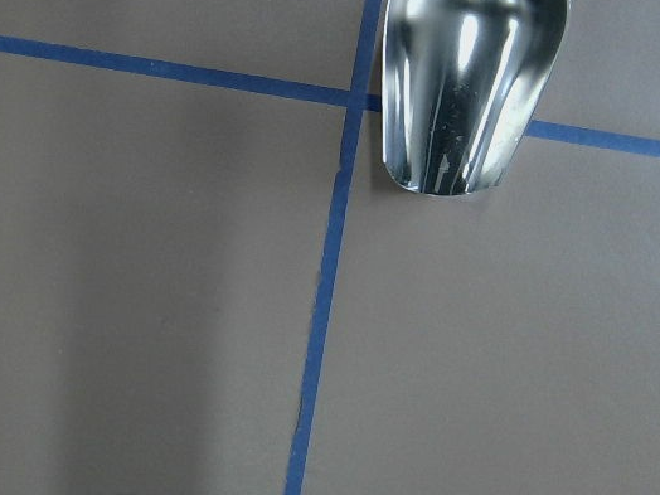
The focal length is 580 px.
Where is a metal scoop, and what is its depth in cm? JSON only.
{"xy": [474, 67], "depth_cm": 31.3}
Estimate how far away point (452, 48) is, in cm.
31.3
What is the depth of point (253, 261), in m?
0.344
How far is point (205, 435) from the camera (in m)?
0.343
